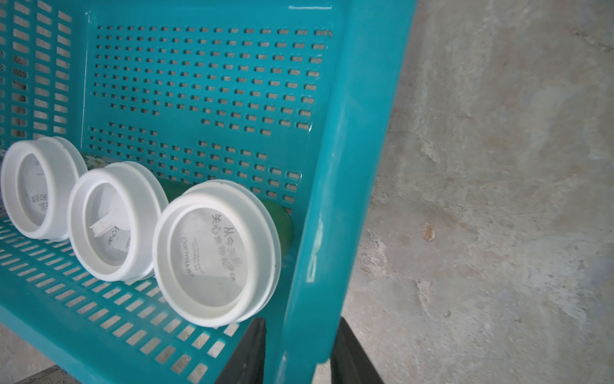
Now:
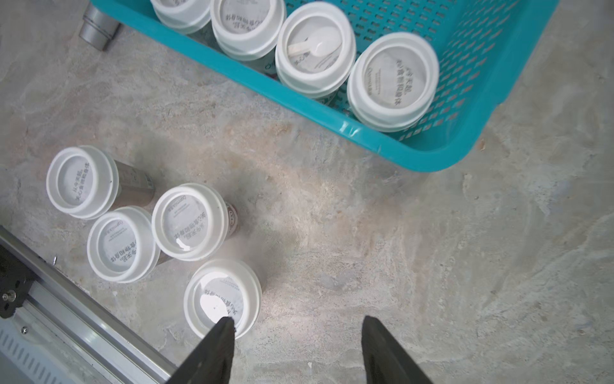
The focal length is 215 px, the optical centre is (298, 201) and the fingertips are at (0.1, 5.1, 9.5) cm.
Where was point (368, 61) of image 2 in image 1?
[170, 232]
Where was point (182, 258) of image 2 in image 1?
out of view
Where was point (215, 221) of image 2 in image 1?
out of view
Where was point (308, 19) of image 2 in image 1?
[100, 187]
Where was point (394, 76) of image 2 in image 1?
[213, 246]
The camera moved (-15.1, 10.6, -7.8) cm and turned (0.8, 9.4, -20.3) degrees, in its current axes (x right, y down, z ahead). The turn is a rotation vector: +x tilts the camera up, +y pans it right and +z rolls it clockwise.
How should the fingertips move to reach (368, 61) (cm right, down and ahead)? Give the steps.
Same point in image 1: (170, 232)
Lens distortion: small
Corrected for the turn = (170, 232) rotated by (-0.8, -9.4, 20.3) degrees = (113, 180)
Parallax in x = 113 - 368 = -255 px
Pixels from centre = 113 - 298 = -185 px
Depth = (focal length * move right - pixels from centre * move ahead) / parallax = (215 * (-15.1) - (-185) * (-7.8)) / (-255) = (-3246.5 - 1443) / (-255) = -4689.5 / (-255) = 18.4 cm
Right of the camera ≈ 6.0 cm
Down from the camera ≈ -11.1 cm
From the fingertips = (right, down, depth) - fingertips = (6.0, -11.1, 18.4) - (0.1, 5.1, 9.5) = (5.9, -16.2, 8.9) cm
Would the fingertips close on that exact spot? no
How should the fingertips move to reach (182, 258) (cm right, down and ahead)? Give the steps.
Same point in image 1: out of view, so can't triangulate
Estimated depth ≈ 20.4 cm
Right of the camera ≈ -11.0 cm
Down from the camera ≈ 5.0 cm
From the fingertips = (right, down, depth) - fingertips = (-11.0, 5.0, 20.4) - (0.1, 5.1, 9.5) = (-11.1, -0.1, 10.9) cm
Would the fingertips close on that exact spot? no
